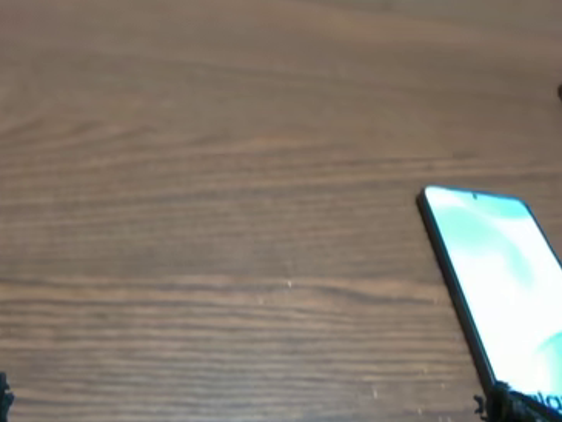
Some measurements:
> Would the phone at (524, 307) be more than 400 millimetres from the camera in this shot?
no
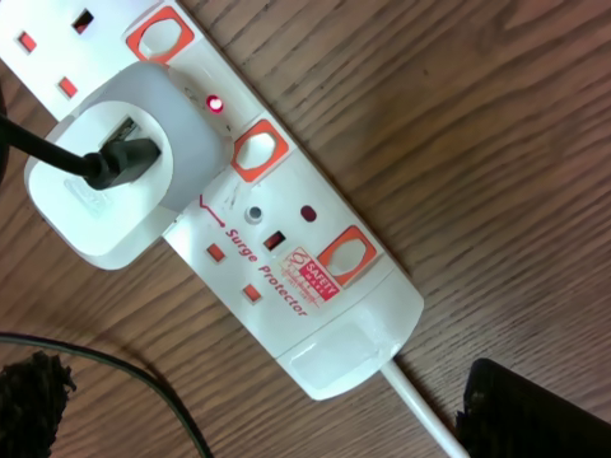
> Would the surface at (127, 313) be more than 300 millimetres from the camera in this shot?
no
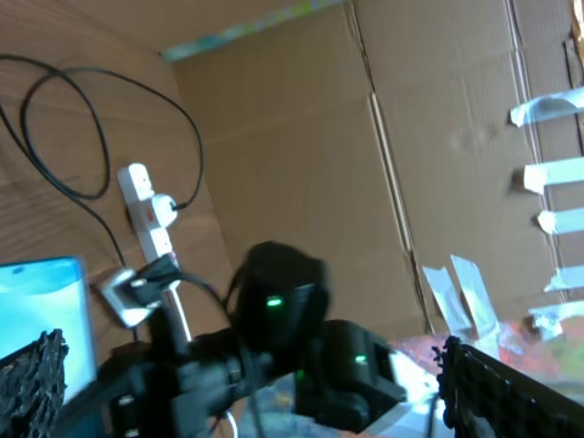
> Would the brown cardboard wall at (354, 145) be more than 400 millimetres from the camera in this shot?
yes
